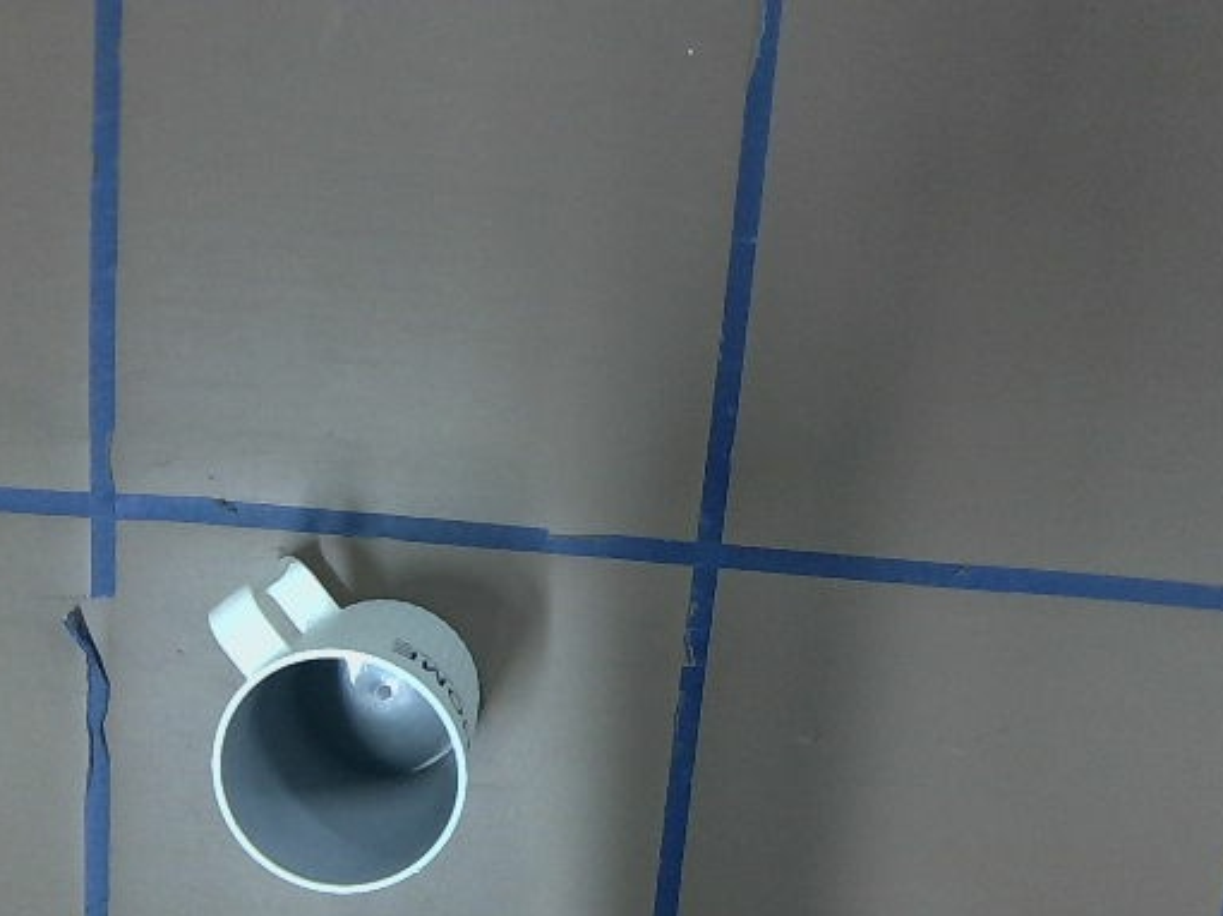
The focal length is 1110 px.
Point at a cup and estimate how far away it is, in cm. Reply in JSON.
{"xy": [344, 732], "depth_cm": 45.5}
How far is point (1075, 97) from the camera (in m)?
0.41
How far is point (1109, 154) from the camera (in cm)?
41.5
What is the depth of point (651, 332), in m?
0.43
